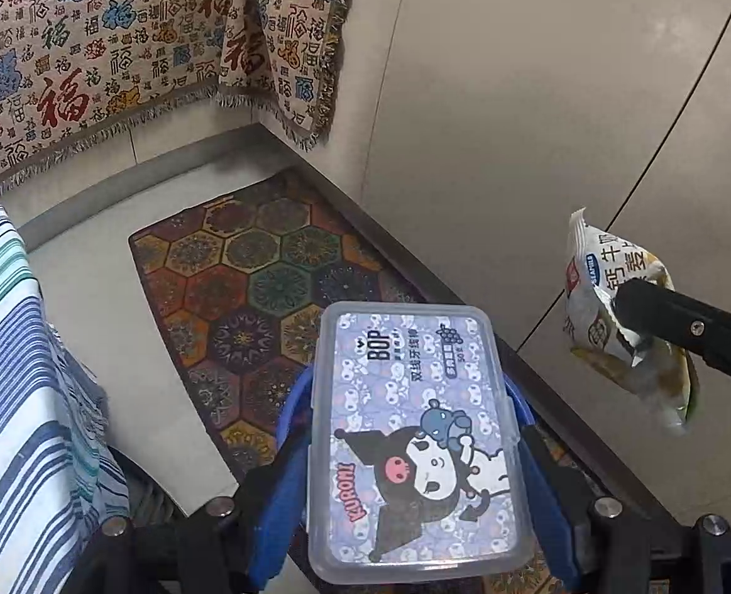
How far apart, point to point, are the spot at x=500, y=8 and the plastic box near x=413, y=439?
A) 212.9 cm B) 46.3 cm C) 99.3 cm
B)
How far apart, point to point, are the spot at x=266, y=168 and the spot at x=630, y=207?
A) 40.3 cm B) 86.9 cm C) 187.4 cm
B)
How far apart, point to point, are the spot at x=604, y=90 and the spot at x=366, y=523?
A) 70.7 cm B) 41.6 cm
B)
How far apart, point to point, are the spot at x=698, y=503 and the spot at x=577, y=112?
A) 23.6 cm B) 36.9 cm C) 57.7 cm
C)
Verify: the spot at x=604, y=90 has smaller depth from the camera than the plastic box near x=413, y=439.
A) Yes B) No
B)
